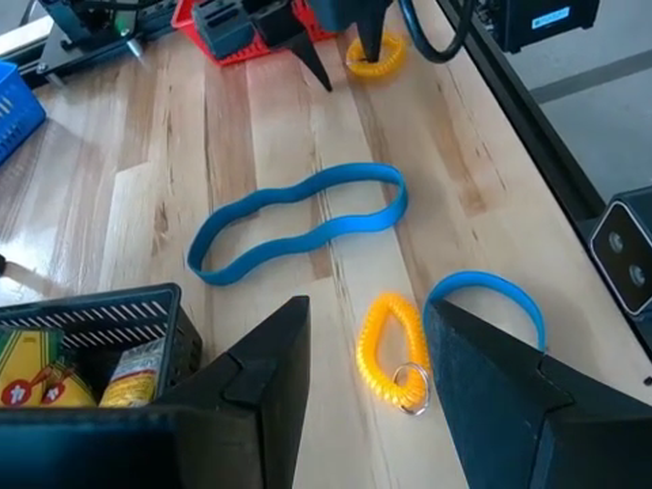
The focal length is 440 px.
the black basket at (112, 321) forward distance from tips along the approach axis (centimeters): 13.2
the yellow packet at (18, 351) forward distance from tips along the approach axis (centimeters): 10.9
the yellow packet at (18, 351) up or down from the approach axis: down
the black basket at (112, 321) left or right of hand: left
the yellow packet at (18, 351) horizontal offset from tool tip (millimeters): 181 left
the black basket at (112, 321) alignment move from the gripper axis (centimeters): 13.8 left / 7.4 down
